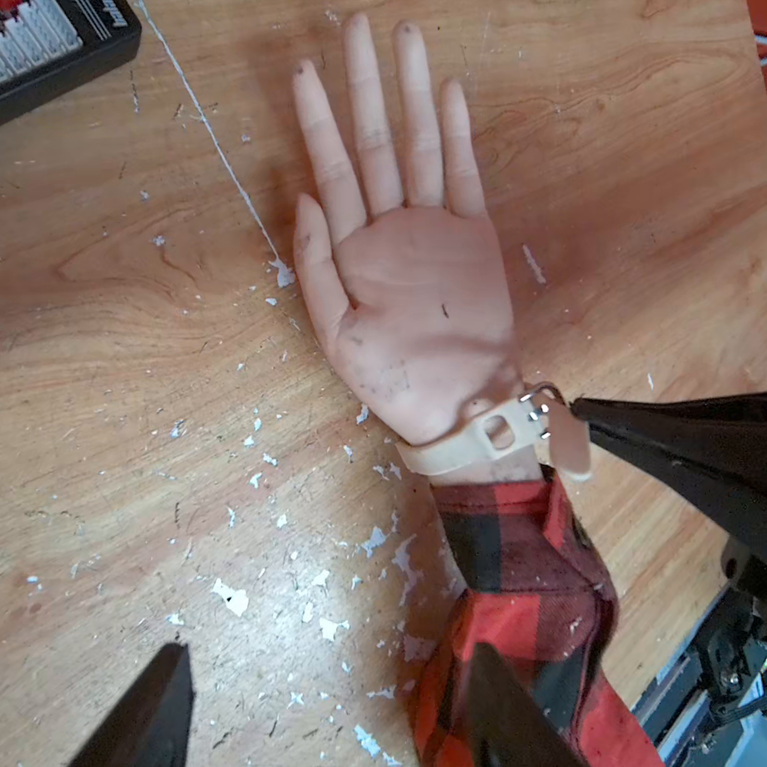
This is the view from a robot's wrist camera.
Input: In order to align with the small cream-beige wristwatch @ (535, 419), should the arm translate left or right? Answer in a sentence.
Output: To center on the small cream-beige wristwatch @ (535, 419), the arm must translate right.
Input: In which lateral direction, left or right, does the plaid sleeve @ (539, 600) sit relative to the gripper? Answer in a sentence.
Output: With the gripper as reference, the plaid sleeve @ (539, 600) sits to the right.
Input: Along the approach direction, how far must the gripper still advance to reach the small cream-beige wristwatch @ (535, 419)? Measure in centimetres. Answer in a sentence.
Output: In the gripper's forward direction, the gap from the tips to the small cream-beige wristwatch @ (535, 419) measures 12.4 cm.
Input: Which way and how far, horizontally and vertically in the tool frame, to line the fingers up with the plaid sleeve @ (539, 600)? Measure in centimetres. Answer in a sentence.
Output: The in-plane displacement from the gripper axis to the plaid sleeve @ (539, 600) amounts to 9.1 cm right and 8.7 cm down.
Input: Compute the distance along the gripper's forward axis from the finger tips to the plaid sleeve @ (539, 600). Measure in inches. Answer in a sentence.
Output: The approach depth from the fingertips to the plaid sleeve @ (539, 600) is about 3.5 in.
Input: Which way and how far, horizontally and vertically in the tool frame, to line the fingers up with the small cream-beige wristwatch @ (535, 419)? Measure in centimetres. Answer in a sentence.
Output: To center the small cream-beige wristwatch @ (535, 419) on the tool axis, the gripper moves 9.0 cm right and 2.3 cm down.
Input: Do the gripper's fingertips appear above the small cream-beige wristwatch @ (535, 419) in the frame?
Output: No.
